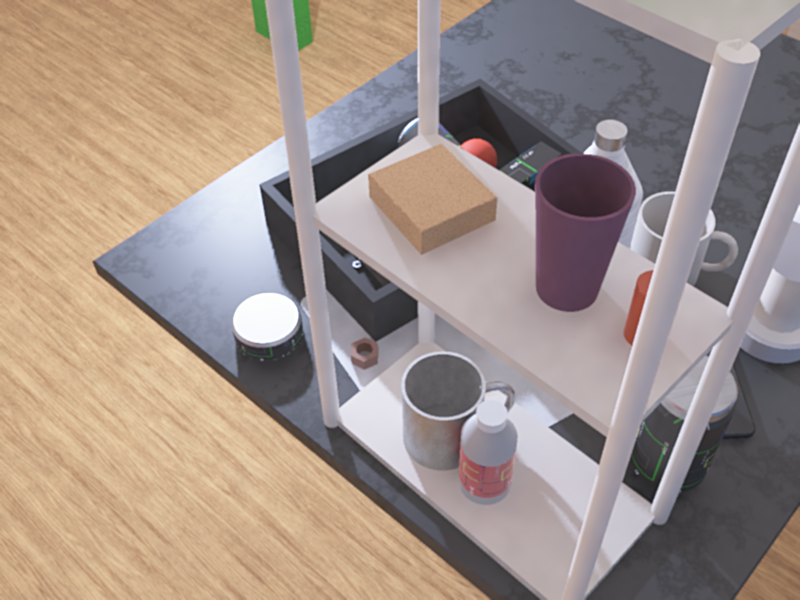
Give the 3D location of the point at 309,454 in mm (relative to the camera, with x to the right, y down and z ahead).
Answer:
(-189, 323, 1936)

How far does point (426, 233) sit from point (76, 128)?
7.120 feet

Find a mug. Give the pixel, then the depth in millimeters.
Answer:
(444, 397), 1048 millimeters

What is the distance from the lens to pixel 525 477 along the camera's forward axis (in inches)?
39.33

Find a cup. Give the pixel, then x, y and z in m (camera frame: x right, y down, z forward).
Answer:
(575, 239), at (0.125, -0.043, 0.662)

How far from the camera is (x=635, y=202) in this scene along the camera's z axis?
951 mm

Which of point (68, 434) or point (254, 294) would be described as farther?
point (68, 434)

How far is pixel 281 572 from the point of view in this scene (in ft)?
5.793

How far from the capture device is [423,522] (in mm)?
980

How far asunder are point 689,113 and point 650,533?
2.379ft

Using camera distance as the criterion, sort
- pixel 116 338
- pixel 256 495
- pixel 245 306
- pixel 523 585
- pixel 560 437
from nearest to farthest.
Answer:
pixel 523 585, pixel 560 437, pixel 245 306, pixel 256 495, pixel 116 338

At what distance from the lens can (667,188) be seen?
1315 mm

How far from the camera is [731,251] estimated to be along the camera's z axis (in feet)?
3.759

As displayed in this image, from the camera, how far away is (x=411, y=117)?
1.309 m

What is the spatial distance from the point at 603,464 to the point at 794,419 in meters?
0.483

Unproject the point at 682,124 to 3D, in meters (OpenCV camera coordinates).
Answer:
(0.429, -0.267, 1.408)

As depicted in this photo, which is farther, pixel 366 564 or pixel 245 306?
pixel 366 564

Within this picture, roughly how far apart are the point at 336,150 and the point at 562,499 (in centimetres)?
56.5

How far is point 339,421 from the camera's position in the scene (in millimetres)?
1050
